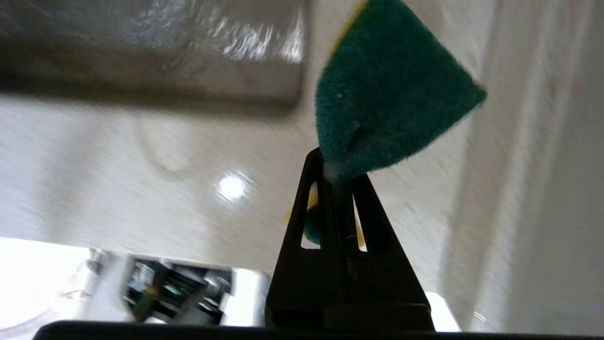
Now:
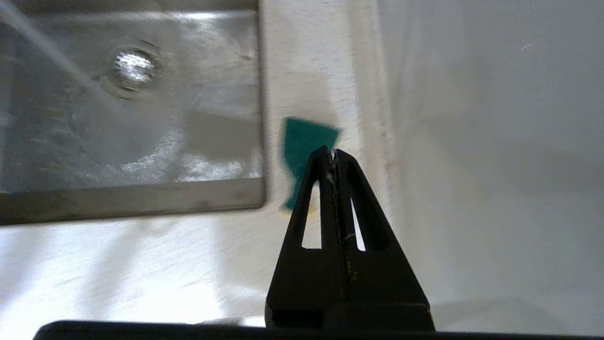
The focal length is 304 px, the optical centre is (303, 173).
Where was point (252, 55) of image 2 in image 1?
out of view
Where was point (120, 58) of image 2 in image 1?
out of view
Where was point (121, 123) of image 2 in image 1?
out of view
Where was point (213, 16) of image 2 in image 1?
out of view
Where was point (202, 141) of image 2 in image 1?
out of view
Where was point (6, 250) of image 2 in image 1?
out of view
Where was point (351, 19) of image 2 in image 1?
out of view
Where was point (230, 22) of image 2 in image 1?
out of view
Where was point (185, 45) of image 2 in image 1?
out of view
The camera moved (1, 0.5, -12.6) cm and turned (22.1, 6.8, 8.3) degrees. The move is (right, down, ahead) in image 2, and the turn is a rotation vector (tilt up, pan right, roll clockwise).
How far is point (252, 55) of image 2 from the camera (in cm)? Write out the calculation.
Match in image 1: out of view, so can't triangulate
Estimated depth ≈ 35.8 cm
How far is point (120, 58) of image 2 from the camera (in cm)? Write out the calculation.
Match in image 1: out of view, so can't triangulate
Estimated depth ≈ 35.8 cm
